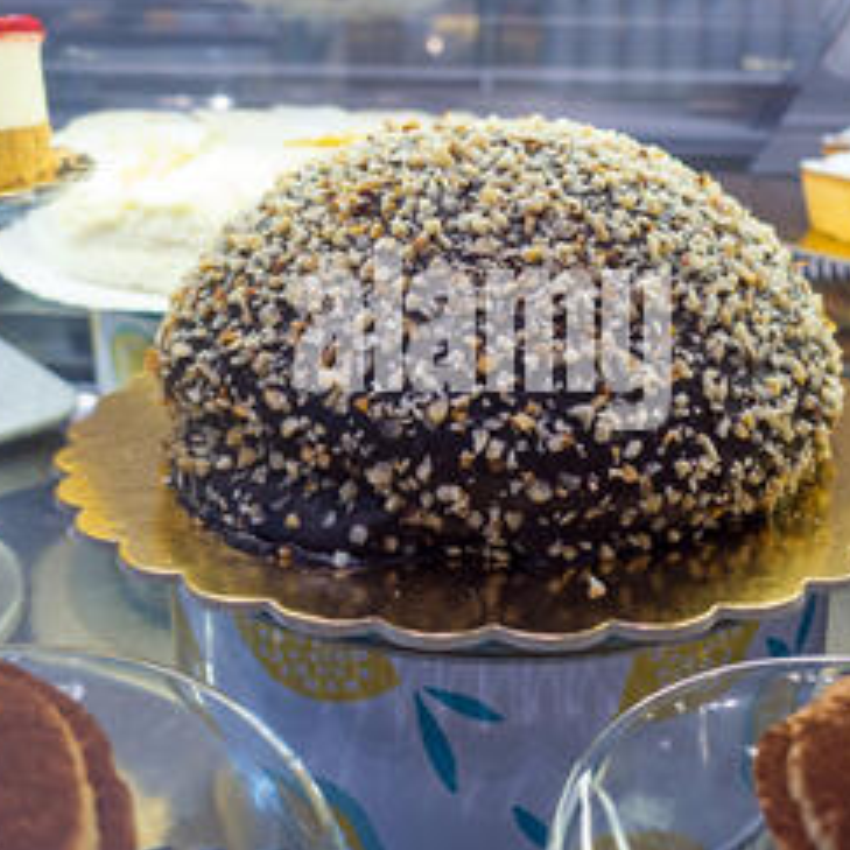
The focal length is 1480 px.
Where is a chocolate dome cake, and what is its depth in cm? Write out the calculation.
Location: (494, 397)
Endpoints: (166, 369), (837, 348)
Apparent span = √((837 - 166)² + (369 - 348)²) = 671 px
Physical span ≈ 19.3 cm
Depth = focal length × physical span / apparent span = 1480 × 19.3 / 671 = 42.6 cm
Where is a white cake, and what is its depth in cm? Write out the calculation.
Location: (176, 183)
Endpoints: (36, 246), (407, 113)
Apparent span = √((407 - 36)² + (246 - 113)²) = 394 px
Physical span ≈ 17.0 cm
Depth = focal length × physical span / apparent span = 1480 × 17.0 / 394 = 63.9 cm
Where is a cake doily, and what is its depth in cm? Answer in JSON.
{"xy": [498, 599], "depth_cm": 40.7}
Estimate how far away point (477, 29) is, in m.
0.650
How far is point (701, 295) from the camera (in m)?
0.431
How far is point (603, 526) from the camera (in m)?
0.419
